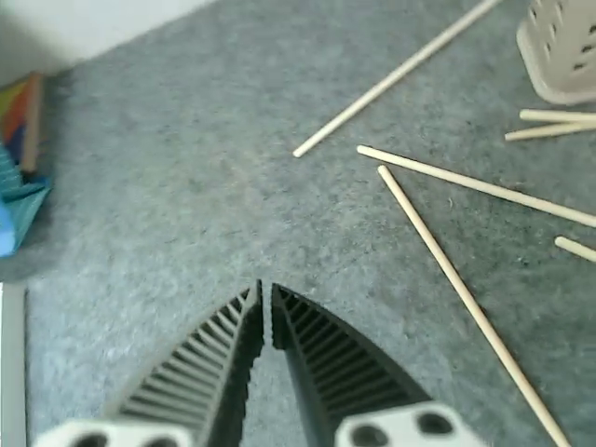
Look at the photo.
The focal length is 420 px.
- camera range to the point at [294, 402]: 26 centimeters
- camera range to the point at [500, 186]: 25 centimeters
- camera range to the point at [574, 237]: 24 centimeters
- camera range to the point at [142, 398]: 8 centimeters
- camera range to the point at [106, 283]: 34 centimeters
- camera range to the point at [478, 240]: 25 centimeters
